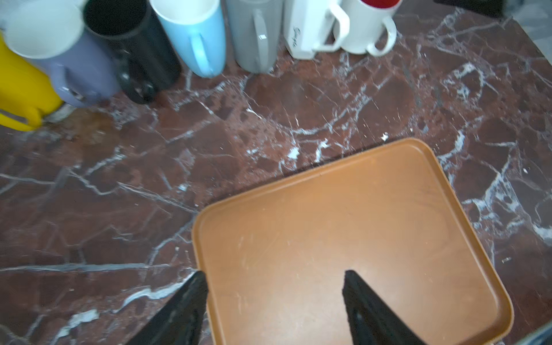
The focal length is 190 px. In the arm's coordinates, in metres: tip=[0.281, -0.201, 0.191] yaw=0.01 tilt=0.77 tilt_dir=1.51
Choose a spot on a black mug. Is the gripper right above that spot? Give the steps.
Black mug: at (123, 22)
Where the gripper would land: (264, 253)
Offset right in the picture ≈ -0.202 m
Offset up in the picture ≈ 0.292 m
Picture right, in the arm's axes = (cos(yaw), sin(yaw)) = (cos(0.01), sin(0.01)) = (1.000, 0.010)
Picture up, in the arm's axes = (-sin(yaw), cos(yaw)) = (-0.010, 1.000)
Move = offset right × picture right + offset up × picture up = -0.202 × (1.000, 0.010) + 0.292 × (-0.010, 1.000) = (-0.205, 0.290) m
Target = tip + move = (0.281, -0.201) + (-0.205, 0.290) = (0.076, 0.089) m
Length of the move = √((-0.205)² + 0.290²) = 0.355 m
Lined up (within 0.02 m)? 0.355 ≥ 0.02, so no
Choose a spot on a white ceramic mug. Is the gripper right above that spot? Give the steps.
White ceramic mug: at (371, 13)
Where the gripper would land: (264, 253)
Offset right in the picture ≈ 0.157 m
Offset up in the picture ≈ 0.319 m
Picture right, in the arm's axes = (cos(yaw), sin(yaw)) = (cos(0.01), sin(0.01)) = (1.000, 0.010)
Picture up, in the arm's axes = (-sin(yaw), cos(yaw)) = (-0.010, 1.000)
Move = offset right × picture right + offset up × picture up = 0.157 × (1.000, 0.010) + 0.319 × (-0.010, 1.000) = (0.154, 0.321) m
Target = tip + move = (0.281, -0.201) + (0.154, 0.321) = (0.435, 0.120) m
Length of the move = √(0.154² + 0.321²) = 0.356 m
Lined up (within 0.02 m)? 0.356 ≥ 0.02, so no
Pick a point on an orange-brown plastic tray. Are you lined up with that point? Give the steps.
Orange-brown plastic tray: at (369, 213)
Where the gripper would land: (264, 253)
Offset right in the picture ≈ 0.154 m
Offset up in the picture ≈ 0.048 m
Picture right, in the arm's axes = (cos(yaw), sin(yaw)) = (cos(0.01), sin(0.01)) = (1.000, 0.010)
Picture up, in the arm's axes = (-sin(yaw), cos(yaw)) = (-0.010, 1.000)
Move = offset right × picture right + offset up × picture up = 0.154 × (1.000, 0.010) + 0.048 × (-0.010, 1.000) = (0.154, 0.050) m
Target = tip + move = (0.281, -0.201) + (0.154, 0.050) = (0.435, -0.151) m
Length of the move = √(0.154² + 0.050²) = 0.162 m
Lined up (within 0.02 m)? 0.162 ≥ 0.02, so no
